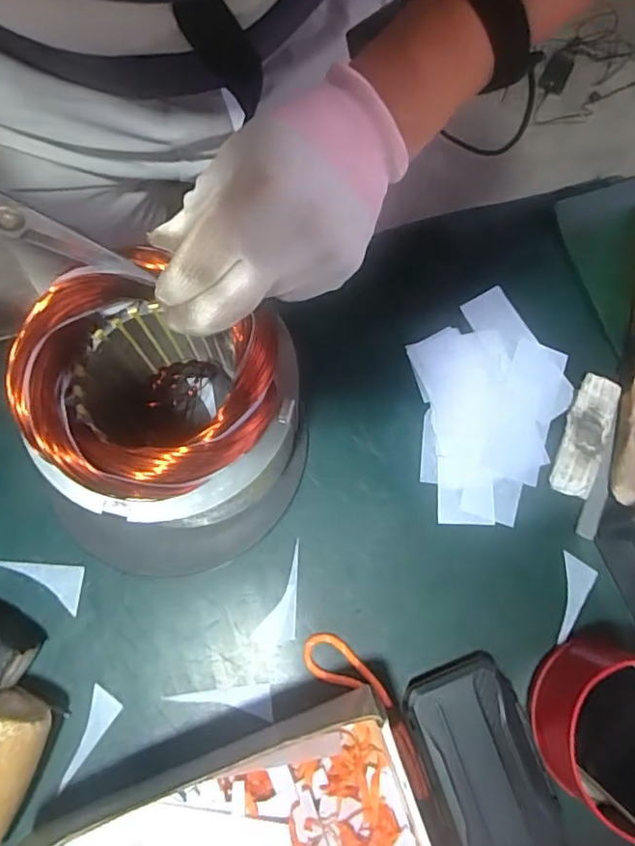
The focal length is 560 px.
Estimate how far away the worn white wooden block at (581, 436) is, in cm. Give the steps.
Edges: (603, 376), (567, 496)
Real span ≈ 10.1 cm
Span in pixels = √((603 − 567)² + (496 − 376)²) = 125 px
Distance = focal length × real span ÷ span in pixels = 560 × 10.1 ÷ 125 = 45.2 cm
